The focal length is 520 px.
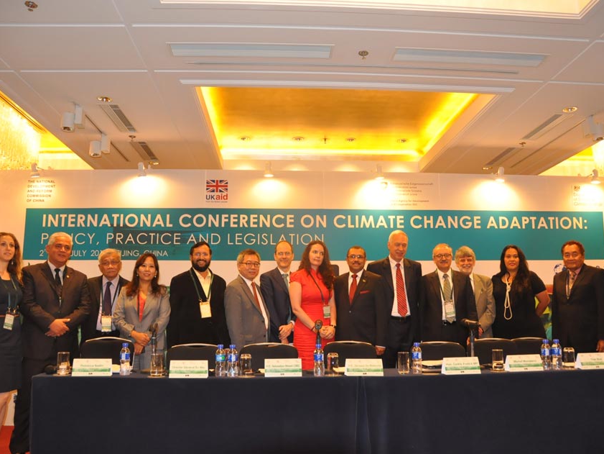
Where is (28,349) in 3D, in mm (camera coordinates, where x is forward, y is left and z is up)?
(4060, 2137, -953)

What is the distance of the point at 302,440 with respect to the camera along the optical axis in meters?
2.49

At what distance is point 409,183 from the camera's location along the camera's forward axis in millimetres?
6605

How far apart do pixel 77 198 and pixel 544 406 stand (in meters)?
5.64

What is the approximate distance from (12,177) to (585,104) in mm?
6594

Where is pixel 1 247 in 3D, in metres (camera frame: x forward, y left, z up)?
(3.87, 2.24, -0.15)

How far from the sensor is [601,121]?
5.66 meters

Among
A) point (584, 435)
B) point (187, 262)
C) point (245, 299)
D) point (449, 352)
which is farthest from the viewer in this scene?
point (187, 262)

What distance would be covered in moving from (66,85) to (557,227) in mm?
5878

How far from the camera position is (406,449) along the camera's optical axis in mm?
2491

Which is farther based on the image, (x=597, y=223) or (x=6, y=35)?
(x=597, y=223)

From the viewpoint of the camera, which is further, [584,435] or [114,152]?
[114,152]

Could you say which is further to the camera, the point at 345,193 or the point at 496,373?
the point at 345,193

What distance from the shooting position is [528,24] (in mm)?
3798

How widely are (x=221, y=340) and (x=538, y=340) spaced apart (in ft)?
7.96

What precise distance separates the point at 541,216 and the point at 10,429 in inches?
257

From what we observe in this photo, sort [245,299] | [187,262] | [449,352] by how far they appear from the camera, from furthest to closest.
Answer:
[187,262] → [245,299] → [449,352]

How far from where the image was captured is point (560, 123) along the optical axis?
18.8ft

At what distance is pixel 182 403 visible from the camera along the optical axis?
2.52 metres

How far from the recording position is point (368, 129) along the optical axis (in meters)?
6.98

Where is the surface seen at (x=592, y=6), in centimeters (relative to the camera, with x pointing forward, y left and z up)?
(354, -199, 151)

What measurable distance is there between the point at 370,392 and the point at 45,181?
211 inches

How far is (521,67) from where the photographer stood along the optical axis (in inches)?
174
